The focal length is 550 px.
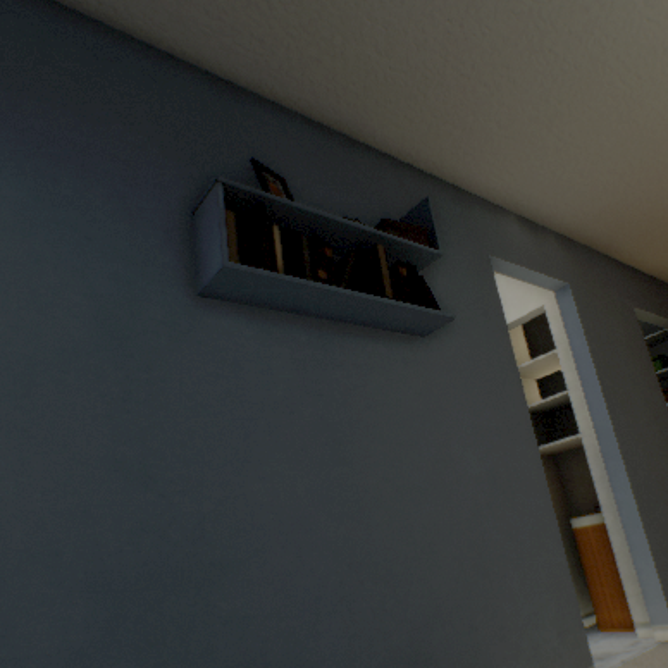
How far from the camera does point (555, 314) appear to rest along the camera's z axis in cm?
355

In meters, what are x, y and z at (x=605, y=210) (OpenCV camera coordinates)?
(1.76, -0.79, 3.40)

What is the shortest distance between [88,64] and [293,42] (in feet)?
2.31

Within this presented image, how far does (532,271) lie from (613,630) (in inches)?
89.2

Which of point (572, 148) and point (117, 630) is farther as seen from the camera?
point (572, 148)

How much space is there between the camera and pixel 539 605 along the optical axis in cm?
210

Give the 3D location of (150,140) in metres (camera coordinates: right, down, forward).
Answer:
(-0.59, -0.63, 1.97)

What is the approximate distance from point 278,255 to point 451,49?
1.17 meters

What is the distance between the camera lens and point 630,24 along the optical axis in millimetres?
2182

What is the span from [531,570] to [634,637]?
4.29 ft

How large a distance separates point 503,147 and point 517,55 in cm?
54

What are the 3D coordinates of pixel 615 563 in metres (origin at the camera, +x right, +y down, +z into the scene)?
(1.75, 1.43, 3.13)

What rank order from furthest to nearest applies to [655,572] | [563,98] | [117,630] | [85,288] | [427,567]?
[655,572] → [563,98] → [427,567] → [85,288] → [117,630]

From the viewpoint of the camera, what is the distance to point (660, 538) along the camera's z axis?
2.84 metres

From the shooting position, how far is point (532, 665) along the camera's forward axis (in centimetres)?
195

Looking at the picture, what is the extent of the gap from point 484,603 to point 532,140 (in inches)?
86.3

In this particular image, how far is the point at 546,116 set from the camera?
2605mm

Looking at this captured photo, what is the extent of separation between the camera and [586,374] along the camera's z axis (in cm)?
319

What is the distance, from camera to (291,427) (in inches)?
70.9

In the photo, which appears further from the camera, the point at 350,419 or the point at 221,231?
the point at 350,419

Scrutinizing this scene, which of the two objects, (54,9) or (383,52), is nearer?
(54,9)

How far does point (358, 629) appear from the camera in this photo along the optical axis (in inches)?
64.3

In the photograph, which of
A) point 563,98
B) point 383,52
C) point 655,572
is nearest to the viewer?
point 383,52
